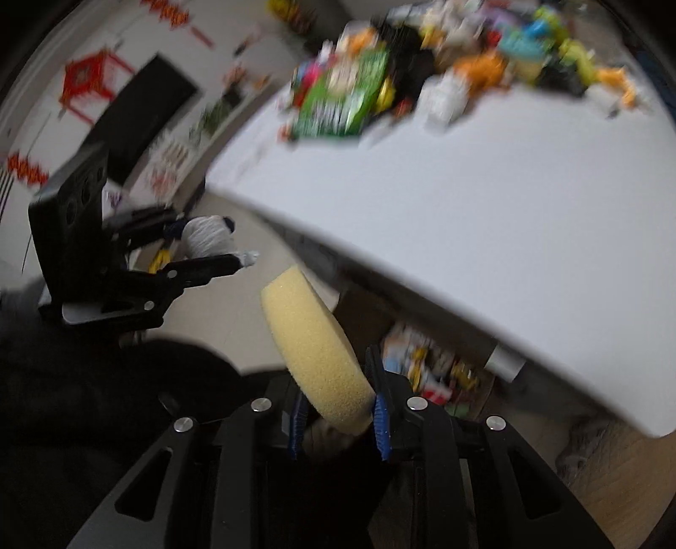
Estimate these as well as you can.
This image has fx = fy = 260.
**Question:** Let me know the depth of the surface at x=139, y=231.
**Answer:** 14.7 cm.

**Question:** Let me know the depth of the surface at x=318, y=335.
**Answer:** 8.8 cm.

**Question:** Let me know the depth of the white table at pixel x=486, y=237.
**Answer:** 14.3 cm.

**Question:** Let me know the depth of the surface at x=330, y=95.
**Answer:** 24.3 cm.

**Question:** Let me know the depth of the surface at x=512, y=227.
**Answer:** 13.6 cm.

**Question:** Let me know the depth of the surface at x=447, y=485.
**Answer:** 4.4 cm.

